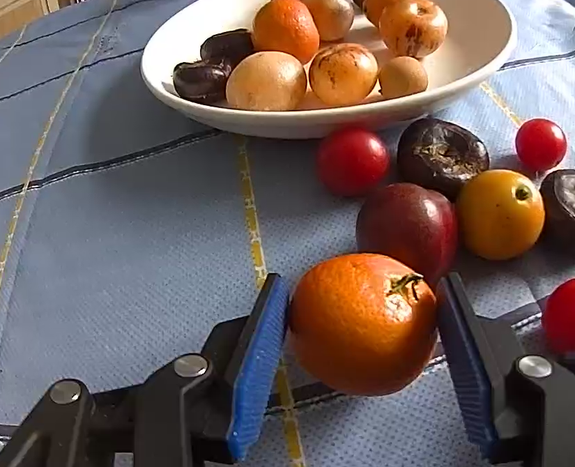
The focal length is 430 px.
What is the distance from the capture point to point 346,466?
5.04 inches

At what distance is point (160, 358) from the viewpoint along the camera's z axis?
0.545 ft

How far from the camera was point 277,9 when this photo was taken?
23.8 centimetres

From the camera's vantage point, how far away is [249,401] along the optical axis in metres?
0.08

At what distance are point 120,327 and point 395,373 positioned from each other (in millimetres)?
124

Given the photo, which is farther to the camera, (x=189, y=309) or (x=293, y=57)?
(x=293, y=57)

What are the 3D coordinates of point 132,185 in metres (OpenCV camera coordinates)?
(-0.090, -0.025, 0.236)

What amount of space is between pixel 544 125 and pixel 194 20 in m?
0.27

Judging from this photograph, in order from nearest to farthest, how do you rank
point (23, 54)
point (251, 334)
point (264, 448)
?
point (251, 334)
point (264, 448)
point (23, 54)

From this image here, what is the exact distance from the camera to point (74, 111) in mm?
308

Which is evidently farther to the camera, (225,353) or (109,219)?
(109,219)

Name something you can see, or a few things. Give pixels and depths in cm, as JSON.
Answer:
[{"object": "bowl", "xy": [479, 0], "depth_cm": 26.0}, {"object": "cloth", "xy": [89, 279], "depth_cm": 19.8}]

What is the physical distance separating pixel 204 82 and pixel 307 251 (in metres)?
0.12

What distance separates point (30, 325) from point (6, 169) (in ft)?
0.50

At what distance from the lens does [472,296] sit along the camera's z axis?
0.512 ft

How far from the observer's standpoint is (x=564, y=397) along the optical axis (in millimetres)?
63

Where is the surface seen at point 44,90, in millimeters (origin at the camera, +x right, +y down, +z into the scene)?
(-240, -125, 349)

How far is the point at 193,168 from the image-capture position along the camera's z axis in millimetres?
235
